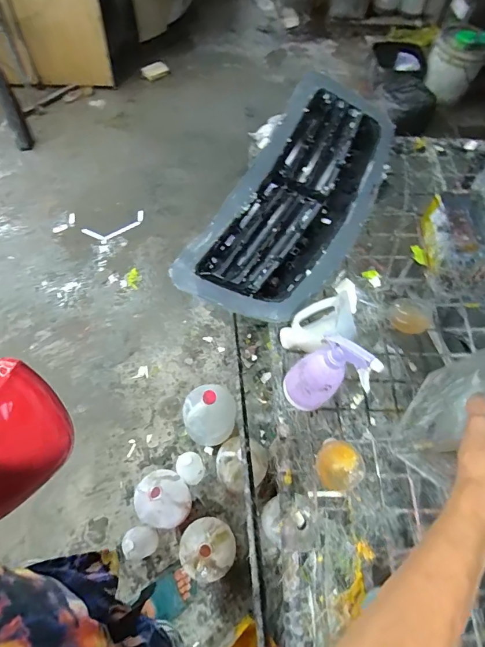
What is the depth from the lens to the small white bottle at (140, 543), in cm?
114.9
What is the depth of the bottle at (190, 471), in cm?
125.4
